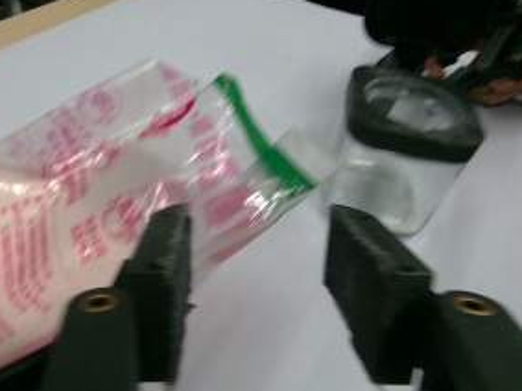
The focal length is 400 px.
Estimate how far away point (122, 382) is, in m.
0.053
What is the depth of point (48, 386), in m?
0.052
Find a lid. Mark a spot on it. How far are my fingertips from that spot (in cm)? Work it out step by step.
Where the fingertips would meet: at (259, 238), depth ~ 11.4 cm
Lid: at (408, 111), depth ~ 23.2 cm
Ahead = object depth - fingertip depth = 23.2 - 11.4 = 11.8 cm
Right of the fingertips ~ 9.7 cm
Down from the fingertips ~ -6.6 cm
Total distance = sqrt(ahead**2 + right**2 + down**2) = sqrt(11.8**2 + 9.7**2 + (-6.6)**2) = 16.6 cm
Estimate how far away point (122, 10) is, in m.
0.482
